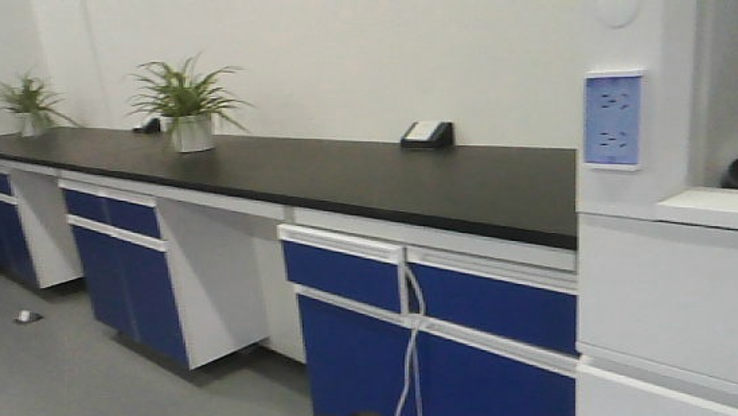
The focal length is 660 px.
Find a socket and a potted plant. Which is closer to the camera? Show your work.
Socket: at (613, 94), depth ≈ 76.8 cm
Potted plant: at (186, 97), depth ≈ 233.8 cm
Compare the depths: 76.8 < 233.8
Closer to the camera: socket
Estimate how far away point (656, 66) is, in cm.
73.9
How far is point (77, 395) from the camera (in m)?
2.375
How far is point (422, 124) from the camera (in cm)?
201.4
